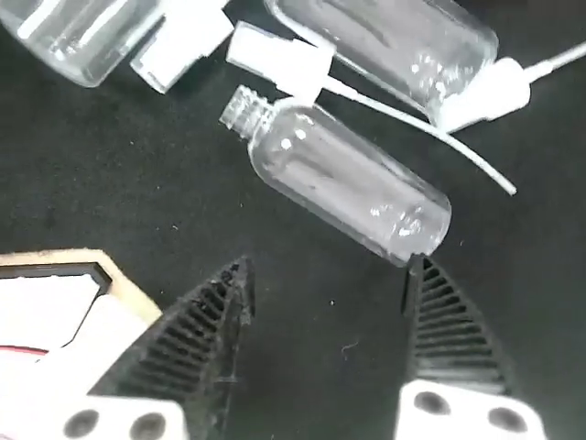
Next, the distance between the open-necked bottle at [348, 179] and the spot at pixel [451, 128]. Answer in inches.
2.5 inches
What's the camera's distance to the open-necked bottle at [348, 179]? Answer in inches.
7.5 inches
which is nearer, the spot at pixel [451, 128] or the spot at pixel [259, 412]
the spot at pixel [451, 128]
